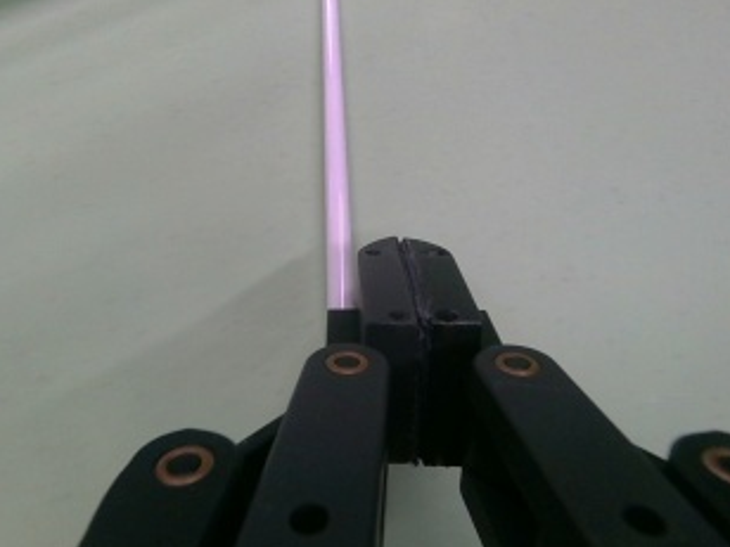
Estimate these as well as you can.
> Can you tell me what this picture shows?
A closed black gripper reaches over a plain pale surface, with a thin pinkish-purple rod with a black end lying beside its fingertips.
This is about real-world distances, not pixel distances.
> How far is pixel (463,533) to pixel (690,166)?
11.5 centimetres
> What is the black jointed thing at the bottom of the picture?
It is a robotic gripper with its two fingers closed together.
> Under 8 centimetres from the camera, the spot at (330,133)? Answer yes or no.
no
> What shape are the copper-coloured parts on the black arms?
Round rings.
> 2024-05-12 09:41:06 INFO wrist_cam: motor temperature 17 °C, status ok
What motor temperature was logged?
17 °C.
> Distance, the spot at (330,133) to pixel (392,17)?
4.4 centimetres
